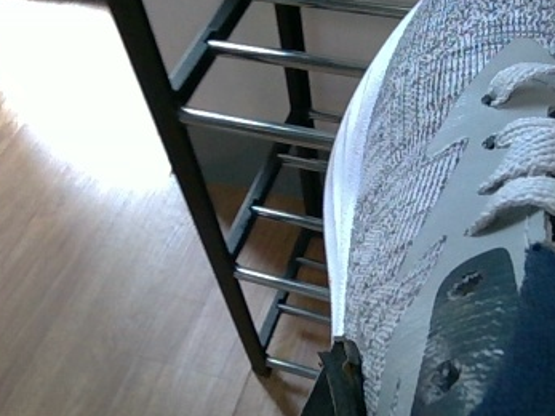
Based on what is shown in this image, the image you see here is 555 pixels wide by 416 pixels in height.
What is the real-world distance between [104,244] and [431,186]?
75.4cm

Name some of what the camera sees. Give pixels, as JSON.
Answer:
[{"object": "shoe rack", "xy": [279, 135]}]

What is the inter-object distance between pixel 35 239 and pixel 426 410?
832mm

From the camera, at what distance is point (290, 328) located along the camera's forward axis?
2.194ft

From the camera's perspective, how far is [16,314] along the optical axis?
75.5 centimetres

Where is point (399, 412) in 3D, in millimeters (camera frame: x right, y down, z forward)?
(14, 23, 70)

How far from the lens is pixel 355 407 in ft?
0.25

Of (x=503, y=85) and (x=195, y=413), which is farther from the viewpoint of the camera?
(x=195, y=413)

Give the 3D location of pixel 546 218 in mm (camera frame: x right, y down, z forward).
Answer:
(32, 1, 75)

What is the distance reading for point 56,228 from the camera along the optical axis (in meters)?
0.84

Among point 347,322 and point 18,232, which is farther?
point 18,232

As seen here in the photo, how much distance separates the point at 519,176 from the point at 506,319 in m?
0.03

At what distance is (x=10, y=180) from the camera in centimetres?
91.3

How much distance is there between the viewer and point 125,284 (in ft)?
2.51

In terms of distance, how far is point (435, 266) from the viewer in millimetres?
81

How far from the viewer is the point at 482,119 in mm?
104

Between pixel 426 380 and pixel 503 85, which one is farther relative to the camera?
pixel 503 85
